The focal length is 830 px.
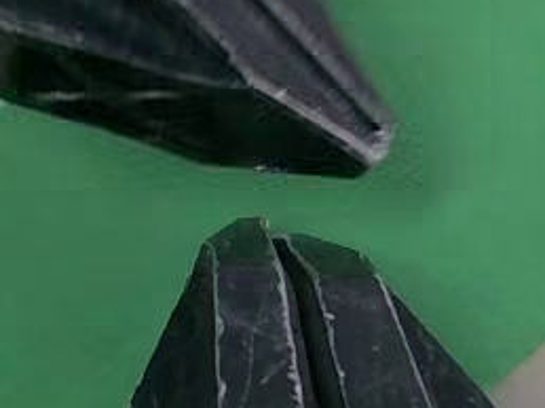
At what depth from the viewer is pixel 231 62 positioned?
3.37 inches

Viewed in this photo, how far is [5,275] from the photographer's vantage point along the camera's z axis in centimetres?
12.0

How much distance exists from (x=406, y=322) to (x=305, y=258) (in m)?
0.016

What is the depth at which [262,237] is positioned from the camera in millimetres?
96

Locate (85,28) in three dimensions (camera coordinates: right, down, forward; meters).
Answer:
(-0.019, -0.018, 0.082)

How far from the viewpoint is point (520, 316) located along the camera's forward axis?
0.343 feet

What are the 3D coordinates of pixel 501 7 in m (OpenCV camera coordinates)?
(0.035, -0.030, 0.127)

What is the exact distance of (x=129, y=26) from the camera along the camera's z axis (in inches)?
3.30

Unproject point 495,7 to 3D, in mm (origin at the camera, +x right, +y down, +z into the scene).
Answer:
(34, -30, 128)

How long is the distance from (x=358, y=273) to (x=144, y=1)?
1.40 inches

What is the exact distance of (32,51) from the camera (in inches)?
3.27

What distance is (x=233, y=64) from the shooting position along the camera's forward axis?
0.086 metres

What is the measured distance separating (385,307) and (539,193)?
4.3 centimetres

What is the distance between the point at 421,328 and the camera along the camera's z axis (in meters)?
0.076

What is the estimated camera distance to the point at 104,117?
0.309 ft
